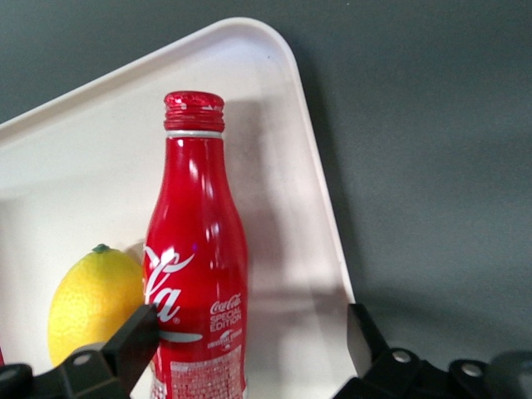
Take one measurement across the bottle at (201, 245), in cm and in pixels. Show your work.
Real size ≈ 4.6 cm
Edges: (145, 245), (245, 245)
Apparent size = 245 - 145 = 100 px
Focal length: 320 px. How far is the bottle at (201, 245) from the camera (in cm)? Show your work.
Depth = focal length × real size / apparent size = 320 × 4.6 / 100 = 14.7 cm
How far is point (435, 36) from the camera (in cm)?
14.6
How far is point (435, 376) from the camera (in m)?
0.093
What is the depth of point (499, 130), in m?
0.142
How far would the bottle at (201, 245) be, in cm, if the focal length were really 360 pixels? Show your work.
Depth = focal length × real size / apparent size = 360 × 4.6 / 100 = 16.6 cm
